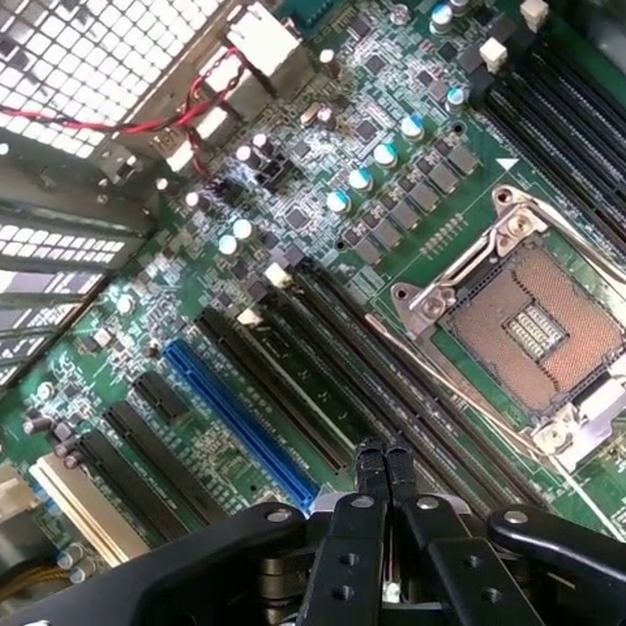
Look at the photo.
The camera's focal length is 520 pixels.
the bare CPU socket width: 2.3 inches
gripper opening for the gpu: not found
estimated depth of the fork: no fork in view
